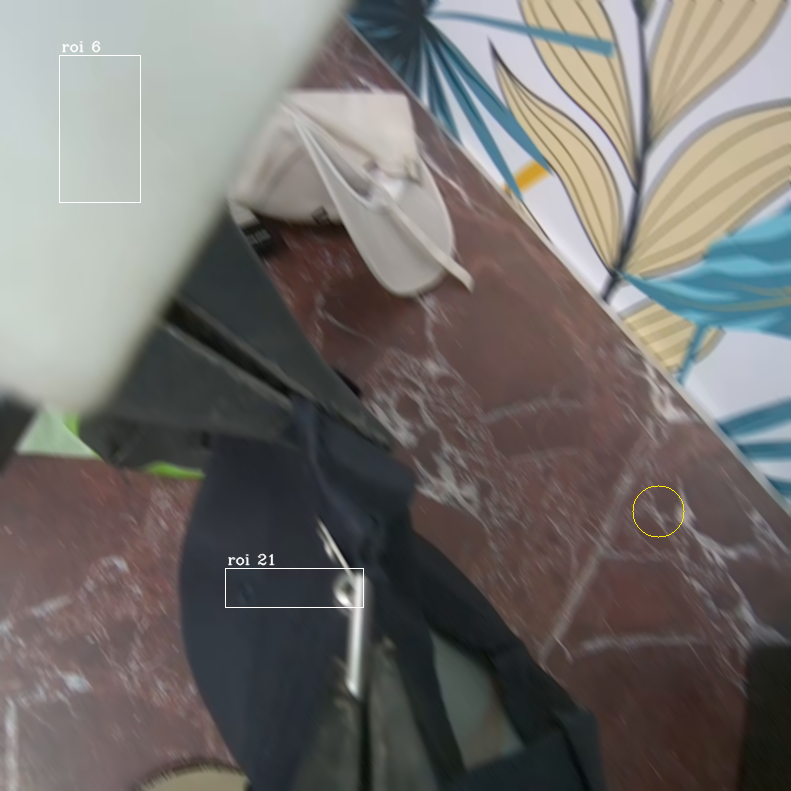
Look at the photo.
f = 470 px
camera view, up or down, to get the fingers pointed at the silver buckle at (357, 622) up
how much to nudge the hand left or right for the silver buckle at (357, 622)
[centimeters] left: 0.1
